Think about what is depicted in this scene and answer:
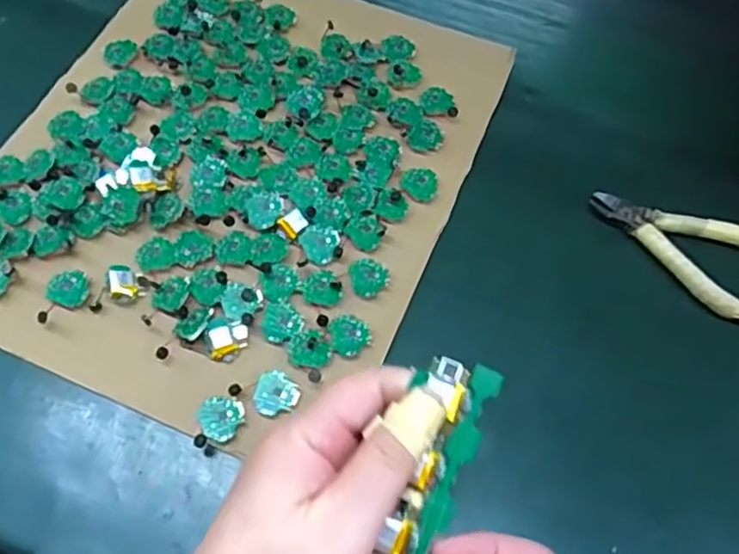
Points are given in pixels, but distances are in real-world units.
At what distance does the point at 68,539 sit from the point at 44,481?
0.118 ft

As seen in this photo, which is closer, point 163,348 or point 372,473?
point 372,473

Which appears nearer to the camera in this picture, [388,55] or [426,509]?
[426,509]

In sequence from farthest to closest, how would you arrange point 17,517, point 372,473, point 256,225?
point 256,225 → point 17,517 → point 372,473

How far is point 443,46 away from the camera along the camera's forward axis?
500mm

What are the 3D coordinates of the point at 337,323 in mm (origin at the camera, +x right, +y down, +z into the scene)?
(-19, 27, 392)

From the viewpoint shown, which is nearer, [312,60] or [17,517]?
[17,517]

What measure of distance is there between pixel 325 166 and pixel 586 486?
0.252 m

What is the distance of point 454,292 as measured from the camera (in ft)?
1.351

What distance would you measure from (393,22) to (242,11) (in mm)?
114

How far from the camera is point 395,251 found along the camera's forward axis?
0.420 metres

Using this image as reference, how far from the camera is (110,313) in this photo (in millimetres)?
397

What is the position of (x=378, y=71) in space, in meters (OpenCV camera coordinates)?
(0.006, -0.148, 0.483)

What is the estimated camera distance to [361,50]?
490 mm

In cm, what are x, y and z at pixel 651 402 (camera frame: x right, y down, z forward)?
(16.2, 7.2, 38.2)

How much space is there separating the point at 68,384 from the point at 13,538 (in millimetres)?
83

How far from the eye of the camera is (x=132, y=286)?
1.299 ft

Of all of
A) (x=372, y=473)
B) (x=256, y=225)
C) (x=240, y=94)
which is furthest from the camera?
(x=240, y=94)

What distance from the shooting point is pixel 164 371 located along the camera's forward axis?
38.3 centimetres

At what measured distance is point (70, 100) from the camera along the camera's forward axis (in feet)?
1.521

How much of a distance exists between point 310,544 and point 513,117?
34.1 cm

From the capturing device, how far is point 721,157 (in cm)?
46.3

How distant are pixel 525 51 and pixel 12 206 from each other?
0.384 metres
